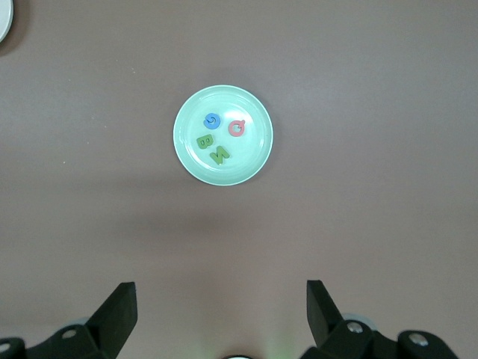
1. Does the green plate stretch wider than 14 inches?
nope
2. How far does the camera sit from the green plate? No need to be exact. Tell me briefly.
Approximately 23 inches.
